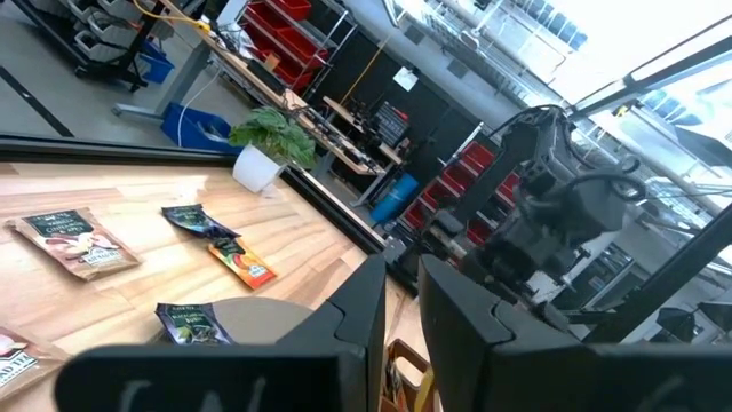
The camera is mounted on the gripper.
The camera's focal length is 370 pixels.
Question: whats the distance to the dark sachet seen at (189, 218) from the gripper fingers
Measure in centimetres.
Answer: 39.6 cm

